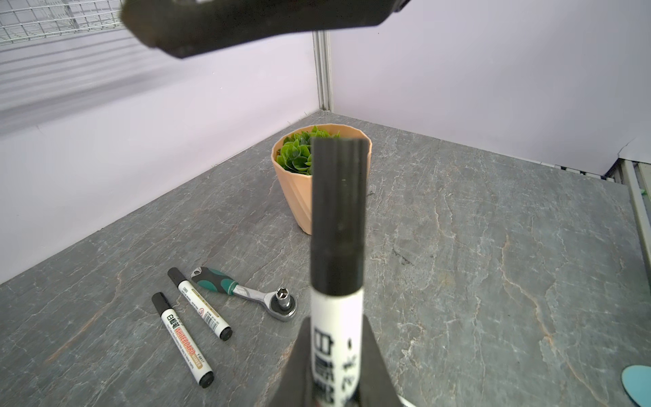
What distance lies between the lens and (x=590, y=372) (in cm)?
21.4

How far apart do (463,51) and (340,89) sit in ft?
1.16

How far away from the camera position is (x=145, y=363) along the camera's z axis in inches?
9.78

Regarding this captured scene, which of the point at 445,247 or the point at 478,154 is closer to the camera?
the point at 445,247

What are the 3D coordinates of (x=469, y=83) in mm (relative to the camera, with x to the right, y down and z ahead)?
(310, -240, 504)

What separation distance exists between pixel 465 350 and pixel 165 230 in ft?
1.51

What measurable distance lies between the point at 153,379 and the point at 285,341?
0.452 ft

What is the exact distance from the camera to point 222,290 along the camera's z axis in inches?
11.48

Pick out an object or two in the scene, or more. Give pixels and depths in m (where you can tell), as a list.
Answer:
- green-handled ratchet wrench (243, 291): 0.289 m
- black pen cap (338, 211)
- white pen (336, 352): 0.056 m
- tan plant pot (300, 197): 0.293 m

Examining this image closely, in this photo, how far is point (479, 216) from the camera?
0.36m

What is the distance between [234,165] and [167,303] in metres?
0.32

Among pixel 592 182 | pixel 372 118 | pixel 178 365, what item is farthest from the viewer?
pixel 372 118

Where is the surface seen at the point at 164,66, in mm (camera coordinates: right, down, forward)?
(-314, -240, 439)

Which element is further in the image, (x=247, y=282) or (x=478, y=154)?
(x=478, y=154)

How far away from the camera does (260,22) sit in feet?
0.22

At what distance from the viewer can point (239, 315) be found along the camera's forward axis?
27.9 cm

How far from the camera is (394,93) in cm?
62.4

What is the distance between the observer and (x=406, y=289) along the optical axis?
0.29 metres
